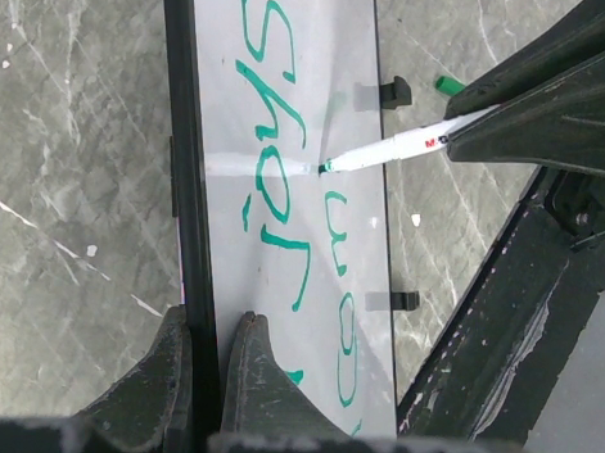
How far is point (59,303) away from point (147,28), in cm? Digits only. 18.4
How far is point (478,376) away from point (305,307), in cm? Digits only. 31.2
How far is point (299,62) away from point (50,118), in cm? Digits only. 19.2
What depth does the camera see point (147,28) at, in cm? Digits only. 35.6
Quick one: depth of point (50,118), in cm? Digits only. 32.7
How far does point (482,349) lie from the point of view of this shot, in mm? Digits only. 464
